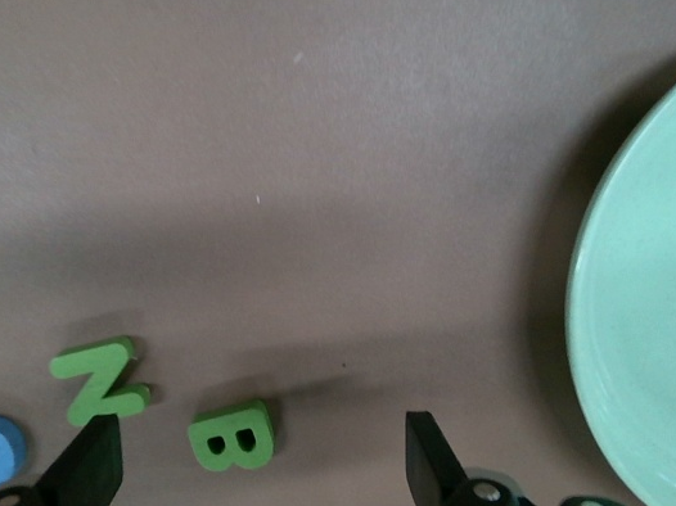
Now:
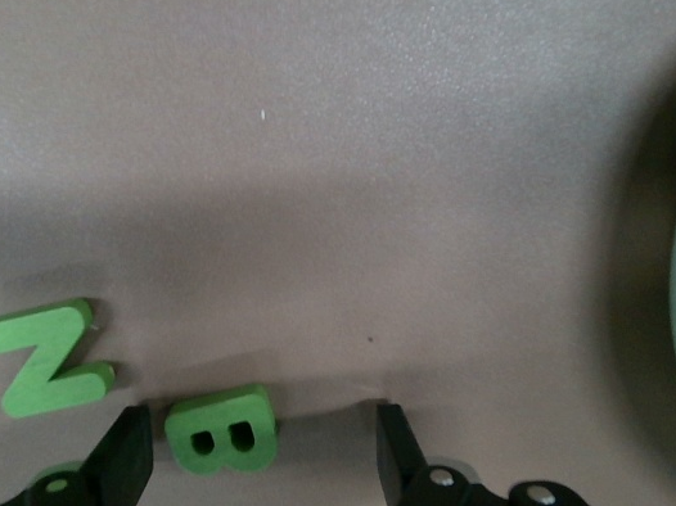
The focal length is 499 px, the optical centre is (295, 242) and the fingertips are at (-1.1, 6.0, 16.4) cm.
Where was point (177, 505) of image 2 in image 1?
[198, 493]
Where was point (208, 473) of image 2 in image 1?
[222, 468]
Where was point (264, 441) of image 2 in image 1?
[263, 443]
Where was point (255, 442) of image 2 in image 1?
[256, 444]
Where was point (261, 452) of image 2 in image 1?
[262, 452]
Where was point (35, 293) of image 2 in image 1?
[91, 332]
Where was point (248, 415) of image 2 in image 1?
[251, 424]
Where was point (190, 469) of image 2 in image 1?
[208, 465]
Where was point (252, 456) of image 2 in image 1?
[255, 455]
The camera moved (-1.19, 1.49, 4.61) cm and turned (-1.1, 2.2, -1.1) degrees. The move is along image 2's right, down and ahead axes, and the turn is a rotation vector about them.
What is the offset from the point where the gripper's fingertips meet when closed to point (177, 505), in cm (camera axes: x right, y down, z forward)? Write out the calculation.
Same point in image 1: (198, 493)
Lens distortion: small
Without the rotation = (198, 493) rotated by (1.1, -2.2, 1.1) degrees = (174, 481)
Shift in y = 481 - 505 = -24 px
Pixels from centre = 481 - 242 = 239 px
Depth = (focal length * move down - pixels from centre * move ahead) / shift = (499 * 1.49 - 239 * 4.61) / (-24) = (743.51 - 1101.79) / (-24) = -358.28 / (-24) = 14.9 cm
Right of the camera = (x - centre x) * depth / focal length = (177 - 295) * 14.9 / 499 = -3.5 cm
Down from the camera = (y - centre y) * depth / focal length = (505 - 242) * 14.9 / 499 = 7.9 cm
Offset = (right, down, depth) - fingertips = (-3.5, 7.9, 14.9) - (-1.1, 6.0, 16.4) = (-2.4, 1.9, -1.5) cm
Between the fingers? maybe
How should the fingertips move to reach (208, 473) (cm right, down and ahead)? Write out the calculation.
Same point in image 1: (222, 468)
Lens distortion: small
Without the rotation = (222, 468) rotated by (1.1, -2.2, 1.1) degrees = (199, 456)
Shift in y = 456 - 473 = -17 px
Pixels from centre = 456 - 242 = 214 px
Depth = (focal length * move down - pixels from centre * move ahead) / shift = (499 * 1.49 - 214 * 4.61) / (-17) = (743.51 - 986.54) / (-17) = -243.03 / (-17) = 14.3 cm
Right of the camera = (x - centre x) * depth / focal length = (208 - 295) * 14.3 / 499 = -2.5 cm
Down from the camera = (y - centre y) * depth / focal length = (473 - 242) * 14.3 / 499 = 6.6 cm
Offset = (right, down, depth) - fingertips = (-2.5, 6.6, 14.3) - (-1.1, 6.0, 16.4) = (-1.4, 0.6, -2.1) cm
Between the fingers? yes
